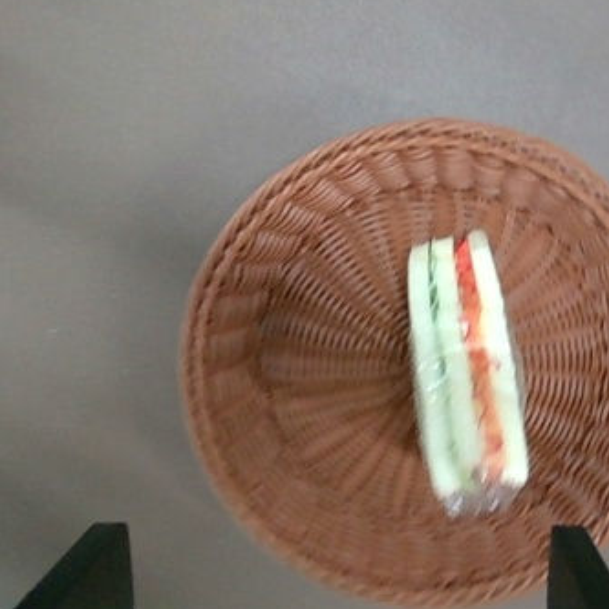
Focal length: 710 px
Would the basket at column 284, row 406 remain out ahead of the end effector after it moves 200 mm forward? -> Yes.
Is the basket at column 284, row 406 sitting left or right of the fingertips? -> Compared with the jaws, the basket at column 284, row 406 is off to the left.
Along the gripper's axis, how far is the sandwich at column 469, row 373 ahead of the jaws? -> Along the gripper's pointing direction, the sandwich at column 469, row 373 lies ahead of the fingertips by 20.0 cm.
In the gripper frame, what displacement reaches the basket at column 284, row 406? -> The hand-frame displacement from the fingertips to the basket at column 284, row 406 is 5.9 cm to the left, 6.0 cm down and 28.8 cm forward.
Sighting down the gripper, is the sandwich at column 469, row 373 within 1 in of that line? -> No.
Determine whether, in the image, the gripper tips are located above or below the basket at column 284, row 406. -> In the image, the gripper tips are below the basket at column 284, row 406.
